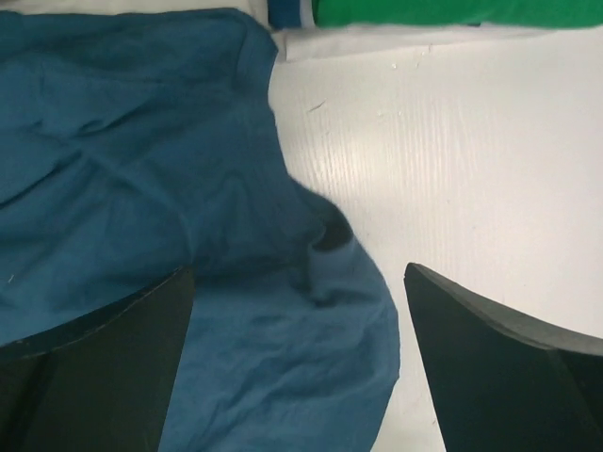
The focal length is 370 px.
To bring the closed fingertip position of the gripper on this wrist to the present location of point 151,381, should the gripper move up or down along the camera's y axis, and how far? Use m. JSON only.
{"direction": "down", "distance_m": 0.028}

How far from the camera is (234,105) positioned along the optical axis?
26.9cm

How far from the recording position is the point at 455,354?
103 millimetres

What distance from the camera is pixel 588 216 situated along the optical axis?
1.139ft

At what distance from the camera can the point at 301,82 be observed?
0.932 ft

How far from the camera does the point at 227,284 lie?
0.291 m

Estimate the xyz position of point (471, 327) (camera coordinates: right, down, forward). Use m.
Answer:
(0.043, 0.025, 0.093)

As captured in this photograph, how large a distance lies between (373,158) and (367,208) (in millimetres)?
41

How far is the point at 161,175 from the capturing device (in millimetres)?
267

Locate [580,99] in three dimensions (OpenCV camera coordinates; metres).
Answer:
(0.245, -0.113, 0.324)

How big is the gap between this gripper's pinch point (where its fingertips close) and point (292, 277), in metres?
0.151

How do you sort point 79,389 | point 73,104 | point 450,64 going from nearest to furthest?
point 79,389
point 73,104
point 450,64

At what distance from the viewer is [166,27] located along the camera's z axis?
24.6 cm

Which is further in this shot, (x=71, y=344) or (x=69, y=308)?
(x=69, y=308)

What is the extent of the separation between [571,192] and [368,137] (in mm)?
203

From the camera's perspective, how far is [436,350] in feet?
0.387

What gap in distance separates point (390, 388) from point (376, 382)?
1.8cm

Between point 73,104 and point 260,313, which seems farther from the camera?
point 260,313

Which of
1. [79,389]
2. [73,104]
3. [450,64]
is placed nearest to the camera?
[79,389]

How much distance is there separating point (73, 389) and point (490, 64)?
0.349 m

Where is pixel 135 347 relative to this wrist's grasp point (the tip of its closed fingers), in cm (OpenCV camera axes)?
(-4.4, 1.5, -5.2)

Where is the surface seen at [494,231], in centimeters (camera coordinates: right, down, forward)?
(17.0, 0.3, 32.9)

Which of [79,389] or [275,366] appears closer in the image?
[79,389]

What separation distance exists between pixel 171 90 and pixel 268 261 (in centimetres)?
14.3

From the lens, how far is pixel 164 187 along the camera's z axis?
10.61 inches

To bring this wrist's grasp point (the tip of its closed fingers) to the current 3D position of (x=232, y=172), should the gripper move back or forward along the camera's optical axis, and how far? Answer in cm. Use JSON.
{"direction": "forward", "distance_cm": 13.0}

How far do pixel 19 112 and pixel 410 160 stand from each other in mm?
285
